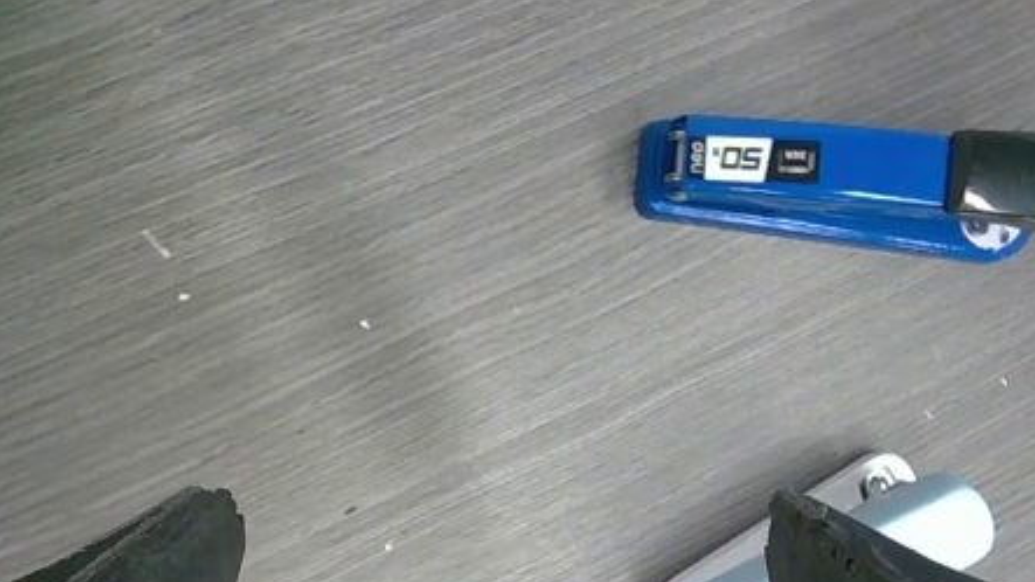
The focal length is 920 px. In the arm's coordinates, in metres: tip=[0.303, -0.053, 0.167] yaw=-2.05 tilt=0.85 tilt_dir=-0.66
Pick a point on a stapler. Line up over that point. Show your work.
Stapler: pixel (966, 197)
Where the gripper would land: (409, 428)
Offset right in the image ≈ 0.161 m
Offset up in the image ≈ 0.071 m
Image right, in the arm's axes = (cos(yaw), sin(yaw)) = (cos(-2.05), sin(-2.05)) = (-0.461, -0.887)
Image up, in the arm's axes = (-sin(yaw), cos(yaw)) = (0.887, -0.461)
Move = offset right * image right + offset up * image up = 0.161 * (-0.461, -0.887) + 0.071 * (0.887, -0.461) = (-0.011, -0.176) m
Goal = tip + move = (0.303, -0.053) + (-0.011, -0.176) = (0.292, -0.229) m
Length of the move = sqrt((-0.011)^2 + (-0.176)^2) = 0.176 m
Lined up before moving (within 0.02 m)? 0.176 >= 0.02, so no
